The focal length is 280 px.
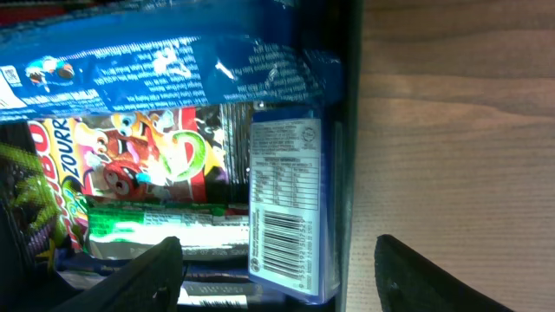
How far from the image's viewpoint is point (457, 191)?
17.7cm

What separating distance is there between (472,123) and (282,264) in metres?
0.138

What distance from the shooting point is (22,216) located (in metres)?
0.168

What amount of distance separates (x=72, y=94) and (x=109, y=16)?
34 millimetres

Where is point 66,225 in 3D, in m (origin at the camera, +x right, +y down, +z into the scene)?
(-0.135, 0.046, 0.180)

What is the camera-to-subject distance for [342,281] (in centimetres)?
11.8

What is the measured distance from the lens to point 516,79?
154mm

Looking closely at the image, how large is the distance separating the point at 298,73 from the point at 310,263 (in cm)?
7.2

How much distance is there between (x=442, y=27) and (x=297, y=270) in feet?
0.484

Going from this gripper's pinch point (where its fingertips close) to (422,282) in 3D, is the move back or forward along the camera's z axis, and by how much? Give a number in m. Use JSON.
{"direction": "back", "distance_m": 0.029}

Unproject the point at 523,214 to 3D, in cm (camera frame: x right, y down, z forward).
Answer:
(15.6, 3.8, 17.5)

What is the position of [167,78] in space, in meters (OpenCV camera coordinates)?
(-0.039, -0.028, 0.102)

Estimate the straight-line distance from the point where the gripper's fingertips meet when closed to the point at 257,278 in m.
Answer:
0.034

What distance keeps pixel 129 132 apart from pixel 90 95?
3.0 centimetres

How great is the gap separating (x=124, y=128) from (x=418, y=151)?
0.167 m

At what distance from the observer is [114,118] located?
0.446 ft

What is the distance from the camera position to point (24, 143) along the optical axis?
6.43 inches

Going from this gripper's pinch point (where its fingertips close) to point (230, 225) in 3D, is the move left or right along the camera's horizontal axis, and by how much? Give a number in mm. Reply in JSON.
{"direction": "left", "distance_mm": 22}

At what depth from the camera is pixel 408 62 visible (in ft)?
0.523

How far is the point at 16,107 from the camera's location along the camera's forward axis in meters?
0.116

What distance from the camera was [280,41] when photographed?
0.098 meters

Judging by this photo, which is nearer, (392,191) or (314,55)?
(314,55)

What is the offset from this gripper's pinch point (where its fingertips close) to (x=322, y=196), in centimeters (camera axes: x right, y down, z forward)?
(1.8, -1.9, 1.2)

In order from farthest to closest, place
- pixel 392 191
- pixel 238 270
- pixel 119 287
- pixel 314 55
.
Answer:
pixel 392 191 → pixel 238 270 → pixel 314 55 → pixel 119 287

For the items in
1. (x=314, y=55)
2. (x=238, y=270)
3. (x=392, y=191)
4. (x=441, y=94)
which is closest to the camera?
(x=314, y=55)

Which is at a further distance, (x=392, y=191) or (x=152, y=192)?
(x=392, y=191)

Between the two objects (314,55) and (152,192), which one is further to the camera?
(152,192)
